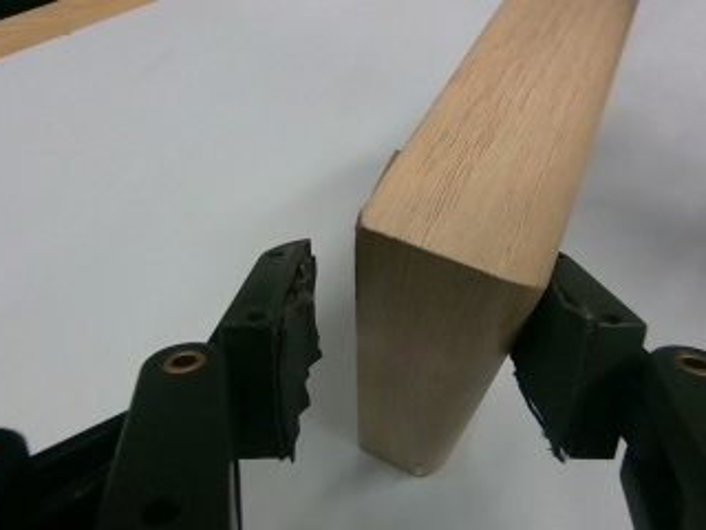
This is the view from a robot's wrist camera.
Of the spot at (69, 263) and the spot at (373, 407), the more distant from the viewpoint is the spot at (69, 263).
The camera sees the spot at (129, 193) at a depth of 238 mm.
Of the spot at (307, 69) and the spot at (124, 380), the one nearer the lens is the spot at (124, 380).
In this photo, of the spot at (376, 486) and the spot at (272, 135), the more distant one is the spot at (272, 135).
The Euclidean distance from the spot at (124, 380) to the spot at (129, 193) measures 100 mm.
